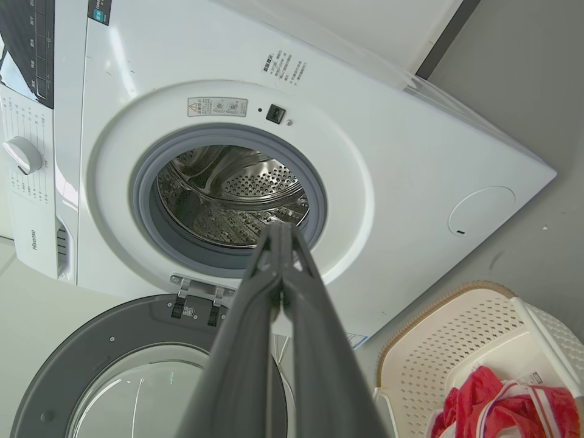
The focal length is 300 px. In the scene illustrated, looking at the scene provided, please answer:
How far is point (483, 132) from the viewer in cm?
44.3

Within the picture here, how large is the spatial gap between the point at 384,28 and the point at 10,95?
2.922ft

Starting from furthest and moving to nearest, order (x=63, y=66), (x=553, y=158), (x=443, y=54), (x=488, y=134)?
(x=443, y=54) → (x=553, y=158) → (x=488, y=134) → (x=63, y=66)

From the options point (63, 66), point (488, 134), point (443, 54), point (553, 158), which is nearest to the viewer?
point (63, 66)

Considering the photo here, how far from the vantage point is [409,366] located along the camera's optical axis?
0.571m

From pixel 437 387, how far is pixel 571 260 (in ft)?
1.028

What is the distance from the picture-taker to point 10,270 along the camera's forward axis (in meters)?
1.092

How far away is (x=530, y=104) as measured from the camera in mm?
611

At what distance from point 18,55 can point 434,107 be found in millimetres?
537

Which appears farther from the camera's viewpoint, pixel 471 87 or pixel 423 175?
pixel 471 87

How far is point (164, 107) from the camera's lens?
0.405 m

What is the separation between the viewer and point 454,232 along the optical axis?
0.565m

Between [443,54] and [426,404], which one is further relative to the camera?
[443,54]

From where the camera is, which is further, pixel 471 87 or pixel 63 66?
pixel 471 87

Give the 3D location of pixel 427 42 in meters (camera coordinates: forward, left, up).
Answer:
(0.888, -0.395, 0.518)

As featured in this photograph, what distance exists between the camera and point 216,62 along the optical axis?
0.358m

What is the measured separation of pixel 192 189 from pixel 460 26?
35.85 inches

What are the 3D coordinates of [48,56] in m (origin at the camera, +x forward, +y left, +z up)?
(0.344, 0.299, 0.200)

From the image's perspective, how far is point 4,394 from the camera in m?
0.827

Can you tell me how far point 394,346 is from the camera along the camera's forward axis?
1.843ft

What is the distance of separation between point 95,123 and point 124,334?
379 millimetres

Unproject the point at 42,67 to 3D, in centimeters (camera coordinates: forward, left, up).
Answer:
(35.3, 31.3, 19.1)

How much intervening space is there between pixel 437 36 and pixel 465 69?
0.499 feet
